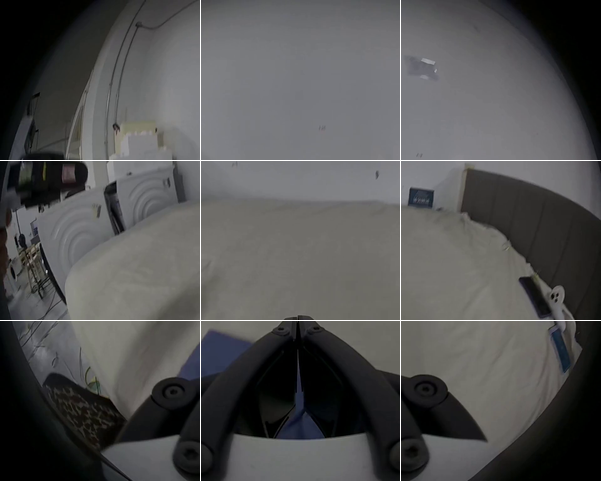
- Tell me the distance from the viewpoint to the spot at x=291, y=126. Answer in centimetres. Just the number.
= 97.7
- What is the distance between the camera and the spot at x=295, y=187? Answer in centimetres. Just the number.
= 113.7
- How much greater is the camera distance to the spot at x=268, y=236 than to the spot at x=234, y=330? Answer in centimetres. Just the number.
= 31.3
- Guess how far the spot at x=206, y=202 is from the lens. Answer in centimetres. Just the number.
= 111.0
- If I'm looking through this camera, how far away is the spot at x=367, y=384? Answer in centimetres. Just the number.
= 4.5
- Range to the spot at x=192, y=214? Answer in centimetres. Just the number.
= 87.1
